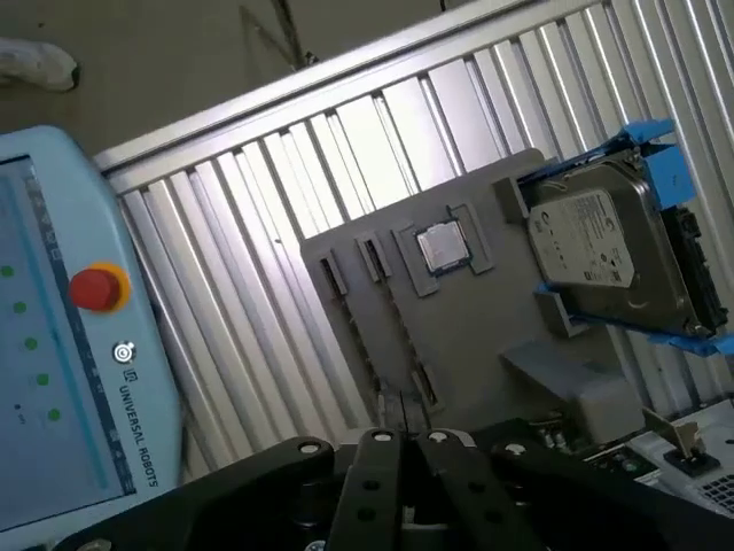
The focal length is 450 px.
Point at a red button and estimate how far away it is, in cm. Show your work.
Location: (95, 292)
Edge pixels: (95, 269), (95, 310)
Apparent size = 310 - 269 = 41 px
True size ≈ 2.8 cm
Depth = focal length * true size / apparent size = 450 * 2.8 / 41 = 30.7 cm
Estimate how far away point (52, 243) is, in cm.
32.7
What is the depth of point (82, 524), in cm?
33.6
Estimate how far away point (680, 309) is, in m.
0.223
